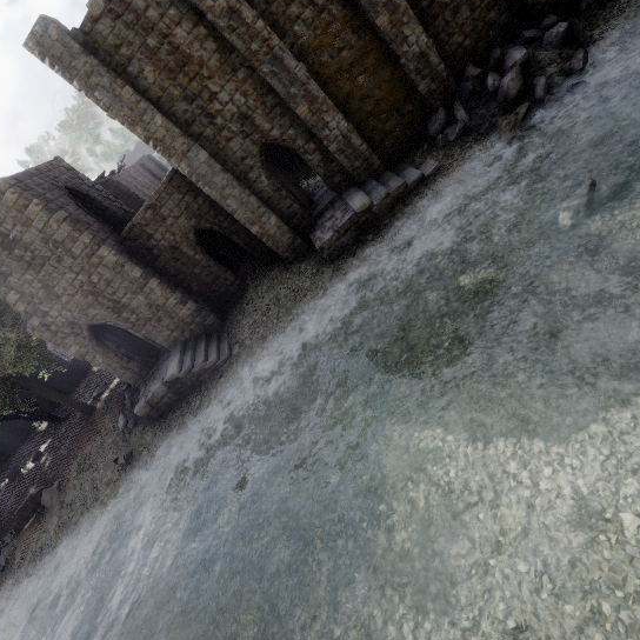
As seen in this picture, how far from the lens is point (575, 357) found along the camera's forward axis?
28.1 feet

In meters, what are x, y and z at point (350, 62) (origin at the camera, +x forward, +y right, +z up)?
(14.58, 1.19, 10.26)

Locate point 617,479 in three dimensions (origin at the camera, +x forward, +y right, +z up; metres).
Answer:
(6.96, 5.27, -2.81)

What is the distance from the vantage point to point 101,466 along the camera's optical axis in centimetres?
2013

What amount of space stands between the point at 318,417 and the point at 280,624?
5.44m

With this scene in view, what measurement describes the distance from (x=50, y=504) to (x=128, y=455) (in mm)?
7065

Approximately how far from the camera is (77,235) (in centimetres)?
1583

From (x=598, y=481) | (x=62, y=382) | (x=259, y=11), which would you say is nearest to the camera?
(x=598, y=481)

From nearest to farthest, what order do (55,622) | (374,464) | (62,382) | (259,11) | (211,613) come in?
(374,464)
(211,613)
(259,11)
(55,622)
(62,382)

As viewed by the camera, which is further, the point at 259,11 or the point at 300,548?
the point at 259,11

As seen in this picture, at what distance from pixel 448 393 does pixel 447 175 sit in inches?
358

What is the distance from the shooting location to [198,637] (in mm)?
11215

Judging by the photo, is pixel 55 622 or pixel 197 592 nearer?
pixel 197 592

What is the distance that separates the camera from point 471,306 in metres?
11.2

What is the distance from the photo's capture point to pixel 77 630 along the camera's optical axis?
1522 cm

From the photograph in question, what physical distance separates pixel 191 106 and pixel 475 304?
1295cm

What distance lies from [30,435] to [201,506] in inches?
1231

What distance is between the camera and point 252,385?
53.0 feet

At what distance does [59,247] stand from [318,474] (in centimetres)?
1437

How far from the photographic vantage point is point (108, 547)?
16.6 meters

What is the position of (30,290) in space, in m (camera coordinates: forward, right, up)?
(16.61, -13.09, 1.38)

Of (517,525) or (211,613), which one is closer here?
(517,525)

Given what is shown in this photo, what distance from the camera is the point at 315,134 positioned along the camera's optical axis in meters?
15.5
